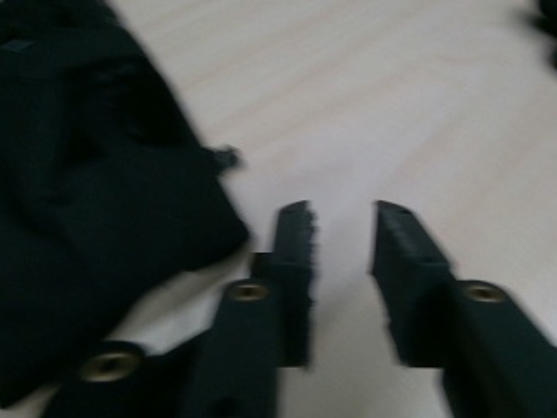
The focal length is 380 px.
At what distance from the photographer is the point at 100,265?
5.01 inches

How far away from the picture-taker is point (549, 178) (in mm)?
147

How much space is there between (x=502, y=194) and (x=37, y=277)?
172 mm

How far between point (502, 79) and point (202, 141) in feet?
0.477

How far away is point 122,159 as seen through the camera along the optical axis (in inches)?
5.73

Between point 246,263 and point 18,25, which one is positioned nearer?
point 246,263

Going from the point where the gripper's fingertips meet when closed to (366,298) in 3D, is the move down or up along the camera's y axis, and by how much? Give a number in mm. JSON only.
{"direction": "down", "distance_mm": 24}

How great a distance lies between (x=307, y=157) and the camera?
0.160 metres

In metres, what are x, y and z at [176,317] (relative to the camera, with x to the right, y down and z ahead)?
(-0.035, 0.037, 0.133)

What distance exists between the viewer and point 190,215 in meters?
0.134

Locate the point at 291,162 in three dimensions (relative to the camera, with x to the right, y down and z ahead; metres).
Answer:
(0.006, -0.019, 0.160)

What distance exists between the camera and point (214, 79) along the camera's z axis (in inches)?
7.30

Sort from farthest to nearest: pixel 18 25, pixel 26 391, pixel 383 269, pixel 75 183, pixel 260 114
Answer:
pixel 18 25 → pixel 260 114 → pixel 75 183 → pixel 26 391 → pixel 383 269

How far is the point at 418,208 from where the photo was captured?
14.5cm

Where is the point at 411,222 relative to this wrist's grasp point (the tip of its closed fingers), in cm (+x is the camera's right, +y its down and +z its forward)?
(1.3, -0.4, -2.3)

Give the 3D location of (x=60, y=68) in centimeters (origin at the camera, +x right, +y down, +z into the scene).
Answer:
(-9.8, -6.3, 17.8)

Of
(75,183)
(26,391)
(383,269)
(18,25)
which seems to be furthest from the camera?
(18,25)

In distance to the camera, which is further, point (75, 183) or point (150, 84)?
point (150, 84)

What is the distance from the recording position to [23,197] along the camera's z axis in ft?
0.476

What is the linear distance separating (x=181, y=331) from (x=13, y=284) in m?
0.056

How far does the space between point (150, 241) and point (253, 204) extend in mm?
41

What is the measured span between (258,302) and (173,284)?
7.8 cm

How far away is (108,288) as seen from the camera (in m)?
0.124

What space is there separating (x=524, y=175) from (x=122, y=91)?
177 millimetres

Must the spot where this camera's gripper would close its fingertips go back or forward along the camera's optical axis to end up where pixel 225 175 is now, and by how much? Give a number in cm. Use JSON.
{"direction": "forward", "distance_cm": 4.6}

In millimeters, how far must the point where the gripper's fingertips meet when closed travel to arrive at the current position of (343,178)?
47
